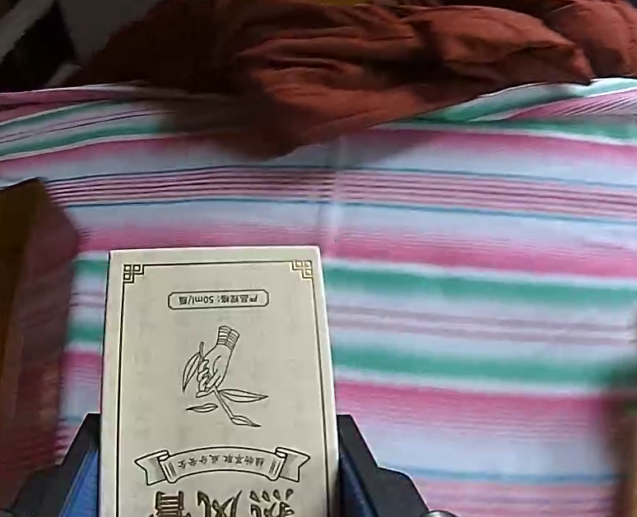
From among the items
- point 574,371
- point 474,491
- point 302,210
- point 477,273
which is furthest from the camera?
point 302,210

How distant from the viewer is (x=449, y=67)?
319 millimetres

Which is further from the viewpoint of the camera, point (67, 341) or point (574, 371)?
point (67, 341)

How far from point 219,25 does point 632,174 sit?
0.314 meters

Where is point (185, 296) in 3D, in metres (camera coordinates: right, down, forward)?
(-0.030, 0.009, 0.112)

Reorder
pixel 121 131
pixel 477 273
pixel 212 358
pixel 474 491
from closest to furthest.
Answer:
pixel 212 358 < pixel 474 491 < pixel 477 273 < pixel 121 131

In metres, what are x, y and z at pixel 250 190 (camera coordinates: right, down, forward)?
(-0.042, -0.043, 0.315)

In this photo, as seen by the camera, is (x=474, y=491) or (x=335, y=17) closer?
(x=474, y=491)

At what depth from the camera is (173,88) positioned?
1.290ft

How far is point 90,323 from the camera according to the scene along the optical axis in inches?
10.57

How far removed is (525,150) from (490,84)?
5.3 centimetres

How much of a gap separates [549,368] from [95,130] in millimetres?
379

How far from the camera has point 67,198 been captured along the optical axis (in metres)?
0.341

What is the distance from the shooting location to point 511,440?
0.674 ft

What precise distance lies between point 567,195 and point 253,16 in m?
0.240

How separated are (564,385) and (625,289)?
0.237ft

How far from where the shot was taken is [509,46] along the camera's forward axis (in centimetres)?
31.4

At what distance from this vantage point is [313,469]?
100mm

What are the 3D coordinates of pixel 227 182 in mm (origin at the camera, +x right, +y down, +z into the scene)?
(-58, -50, 323)

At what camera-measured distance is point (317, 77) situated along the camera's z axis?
1.050 ft

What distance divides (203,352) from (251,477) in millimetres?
29

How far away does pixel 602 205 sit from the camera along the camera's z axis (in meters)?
0.280

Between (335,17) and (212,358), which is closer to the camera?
(212,358)
